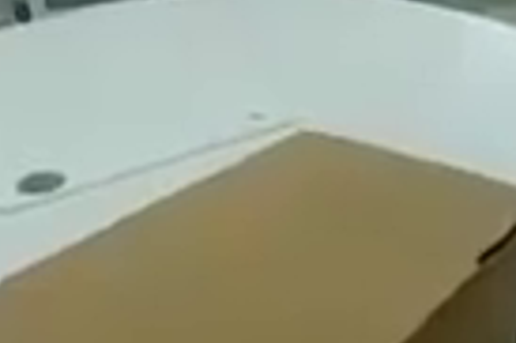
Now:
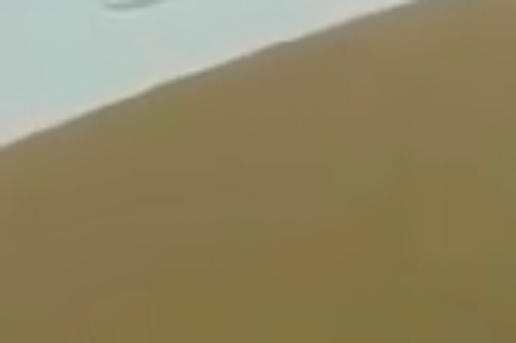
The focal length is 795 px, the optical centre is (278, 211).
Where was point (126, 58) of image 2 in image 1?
[3, 262]
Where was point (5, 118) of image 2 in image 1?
out of view
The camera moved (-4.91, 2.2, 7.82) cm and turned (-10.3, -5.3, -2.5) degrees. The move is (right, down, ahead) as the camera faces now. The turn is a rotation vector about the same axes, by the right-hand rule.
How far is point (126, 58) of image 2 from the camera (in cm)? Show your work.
Match in image 1: (3, 262)
Lens distortion: too large to triangulate
Depth by eye ≈ 44.8 cm
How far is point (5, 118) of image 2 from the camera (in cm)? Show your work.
Match in image 1: out of view, so can't triangulate
Depth by eye ≈ 40.0 cm
